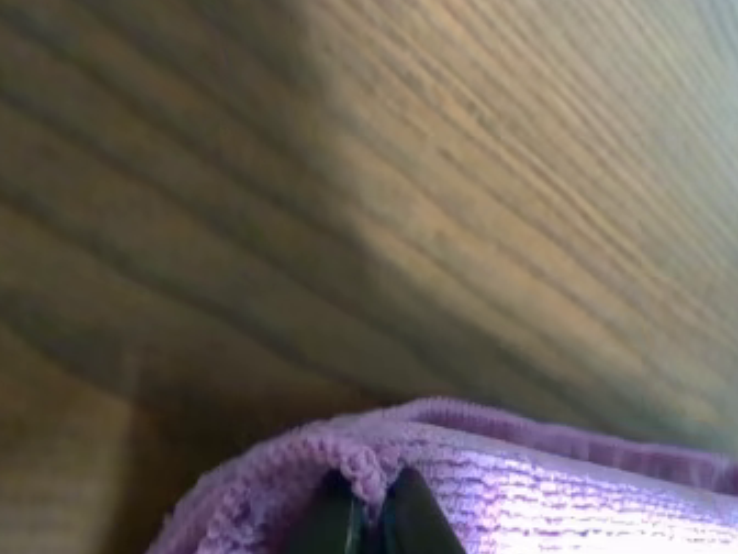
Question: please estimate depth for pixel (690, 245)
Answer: 286 mm.

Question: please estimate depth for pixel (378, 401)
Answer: 166 mm.

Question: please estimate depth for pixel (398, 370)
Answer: 170 mm.

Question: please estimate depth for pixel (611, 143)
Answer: 235 mm.

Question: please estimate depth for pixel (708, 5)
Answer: 285 mm.

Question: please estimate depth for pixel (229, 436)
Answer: 138 mm.

